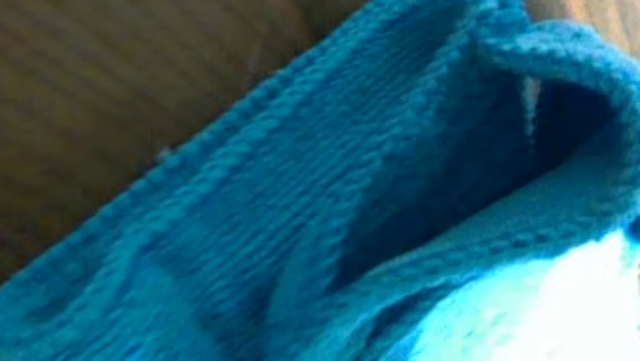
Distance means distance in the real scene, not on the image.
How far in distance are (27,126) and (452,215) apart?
0.233 ft

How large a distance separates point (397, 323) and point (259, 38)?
5.2 centimetres

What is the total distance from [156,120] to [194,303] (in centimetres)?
2.8

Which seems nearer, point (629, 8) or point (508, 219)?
point (508, 219)

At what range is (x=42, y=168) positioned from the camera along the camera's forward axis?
0.086 m

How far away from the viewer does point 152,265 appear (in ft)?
0.293

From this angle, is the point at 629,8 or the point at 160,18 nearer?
the point at 160,18

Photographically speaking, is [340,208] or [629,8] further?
[629,8]

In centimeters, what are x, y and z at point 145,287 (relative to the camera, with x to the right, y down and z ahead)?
(-2.5, 1.5, 8.7)

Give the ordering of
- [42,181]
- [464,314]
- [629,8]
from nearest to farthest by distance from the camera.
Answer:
[42,181] → [464,314] → [629,8]

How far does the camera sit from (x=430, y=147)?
10.6cm

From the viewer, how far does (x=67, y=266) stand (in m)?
0.086

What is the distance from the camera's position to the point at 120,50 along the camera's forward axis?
88 millimetres

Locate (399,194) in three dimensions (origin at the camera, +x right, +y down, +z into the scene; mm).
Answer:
(14, 2, 105)

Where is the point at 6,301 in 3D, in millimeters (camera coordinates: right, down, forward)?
(-42, 16, 83)

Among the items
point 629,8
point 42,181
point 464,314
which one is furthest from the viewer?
point 629,8

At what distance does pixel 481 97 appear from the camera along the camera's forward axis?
0.109 m

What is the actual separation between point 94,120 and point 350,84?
4.1 centimetres

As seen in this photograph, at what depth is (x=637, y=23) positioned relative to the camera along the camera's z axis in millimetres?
180

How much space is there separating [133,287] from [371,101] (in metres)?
0.048

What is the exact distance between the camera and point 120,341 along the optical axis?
83mm

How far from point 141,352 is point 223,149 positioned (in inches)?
1.29

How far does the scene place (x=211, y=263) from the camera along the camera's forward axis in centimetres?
9.4
